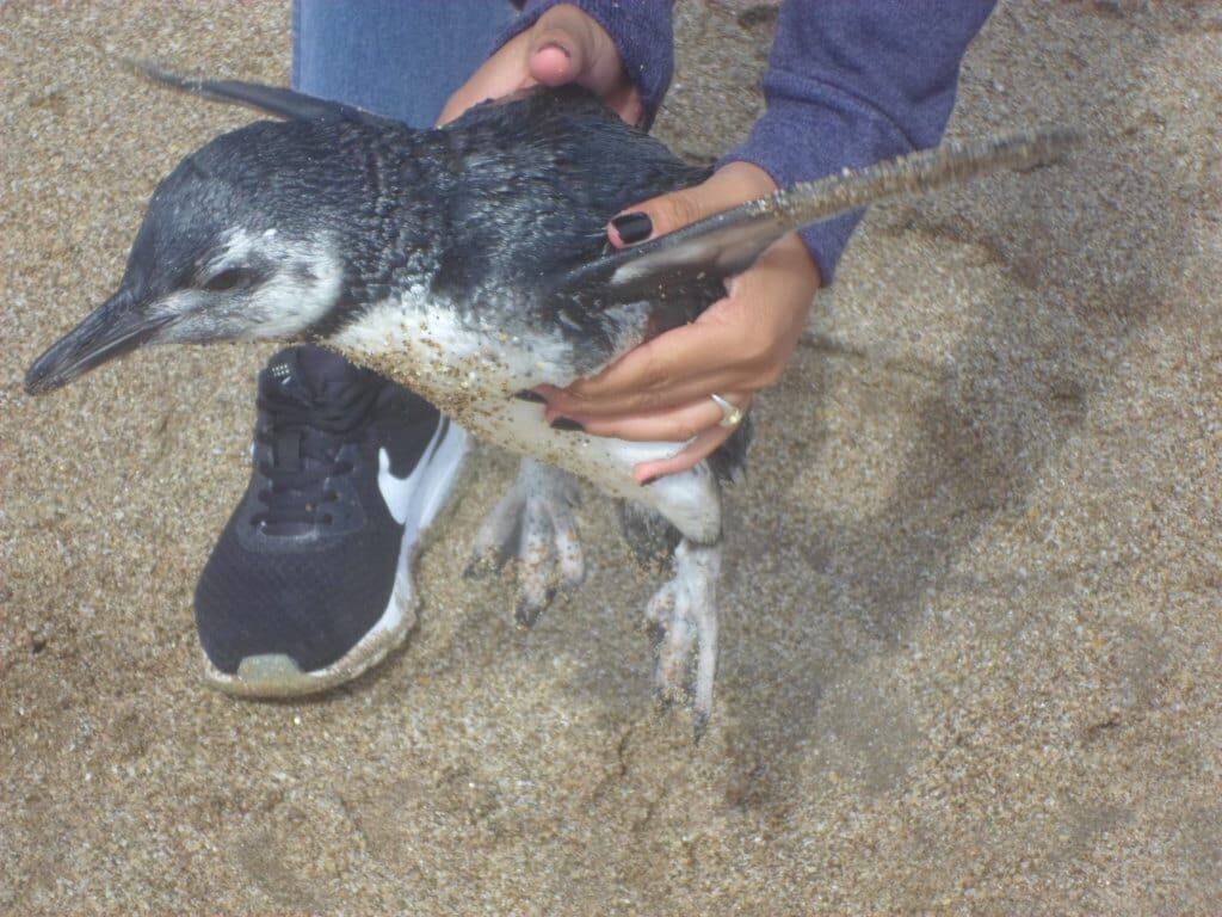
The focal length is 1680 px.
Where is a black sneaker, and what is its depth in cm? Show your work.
Pixel: (322, 529)
Edges: (264, 696), (376, 375)
Span in the image = sqrt((376 - 264)**2 + (696 - 375)**2) = 340 px
Physical span ~ 17.0 cm
Depth = focal length * physical span / span in the image = 1680 * 17.0 / 340 = 84.0 cm
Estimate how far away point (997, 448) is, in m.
0.88
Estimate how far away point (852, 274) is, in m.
0.94
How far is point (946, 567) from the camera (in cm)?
84.5
